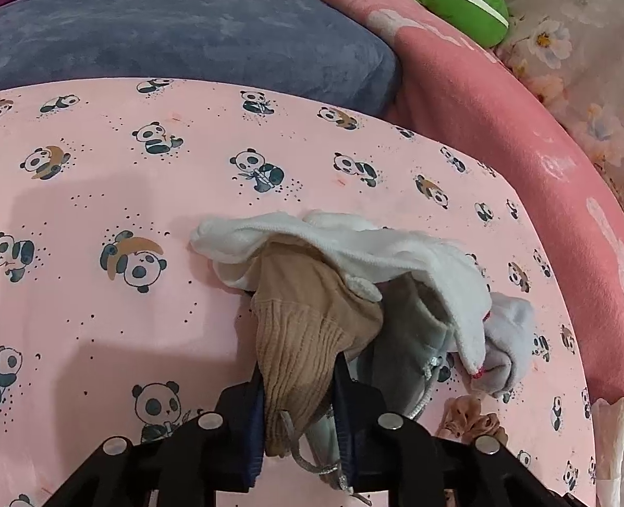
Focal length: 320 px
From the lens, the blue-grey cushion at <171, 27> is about 278 mm away.
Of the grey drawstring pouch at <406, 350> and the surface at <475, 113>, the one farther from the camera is the surface at <475, 113>.
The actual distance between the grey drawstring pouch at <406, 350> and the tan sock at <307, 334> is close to 38 mm.
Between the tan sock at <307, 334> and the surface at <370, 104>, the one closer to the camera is the tan sock at <307, 334>.
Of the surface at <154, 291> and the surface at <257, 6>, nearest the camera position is the surface at <154, 291>.
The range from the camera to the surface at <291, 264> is 109 mm.
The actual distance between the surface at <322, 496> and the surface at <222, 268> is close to 113 mm.
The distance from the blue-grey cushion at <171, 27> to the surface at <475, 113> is 429 mm.
